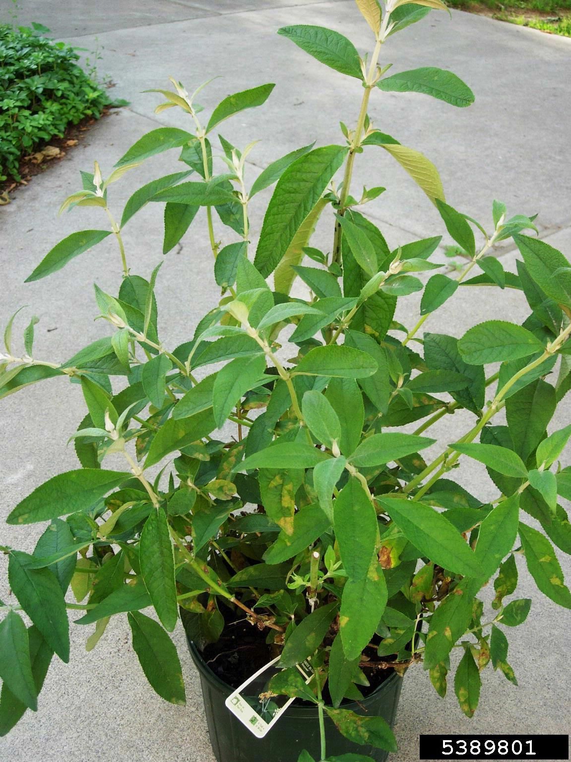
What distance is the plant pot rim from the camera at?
122.6 cm
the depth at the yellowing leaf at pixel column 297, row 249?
116.1 cm
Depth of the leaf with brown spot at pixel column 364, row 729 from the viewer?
114.8 cm
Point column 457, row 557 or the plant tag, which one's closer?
Point column 457, row 557
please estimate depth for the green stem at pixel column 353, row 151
107.9 cm
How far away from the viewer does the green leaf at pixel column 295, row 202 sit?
103.9 cm
